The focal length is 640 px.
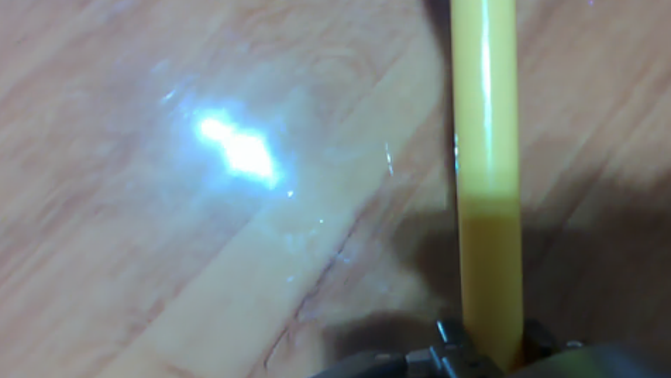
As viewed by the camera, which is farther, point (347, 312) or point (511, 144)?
point (347, 312)

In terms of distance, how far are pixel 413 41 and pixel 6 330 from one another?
203 millimetres

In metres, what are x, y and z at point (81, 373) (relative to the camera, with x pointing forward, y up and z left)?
(0.266, -0.074, 0.102)

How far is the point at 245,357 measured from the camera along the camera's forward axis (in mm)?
268

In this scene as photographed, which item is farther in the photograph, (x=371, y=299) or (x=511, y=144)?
(x=371, y=299)

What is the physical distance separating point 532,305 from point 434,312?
4.3cm

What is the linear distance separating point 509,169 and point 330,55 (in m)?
0.12

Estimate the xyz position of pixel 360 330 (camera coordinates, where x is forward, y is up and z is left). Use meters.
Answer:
(0.270, -0.060, -0.010)

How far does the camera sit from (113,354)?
0.27 m

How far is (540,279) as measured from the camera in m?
0.27

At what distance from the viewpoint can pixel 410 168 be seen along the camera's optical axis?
0.27m

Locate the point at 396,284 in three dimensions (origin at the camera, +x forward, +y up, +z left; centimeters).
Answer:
(27.1, -4.1, -2.6)

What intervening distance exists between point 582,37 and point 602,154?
0.171ft

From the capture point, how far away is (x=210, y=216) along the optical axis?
26.8cm

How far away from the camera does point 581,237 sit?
0.27 meters

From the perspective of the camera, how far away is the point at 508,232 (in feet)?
0.59

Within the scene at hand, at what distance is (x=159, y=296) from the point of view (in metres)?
0.27

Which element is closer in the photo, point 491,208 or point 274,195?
point 491,208

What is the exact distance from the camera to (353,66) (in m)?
0.27

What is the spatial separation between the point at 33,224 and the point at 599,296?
23.9 centimetres

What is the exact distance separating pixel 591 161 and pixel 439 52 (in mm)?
82
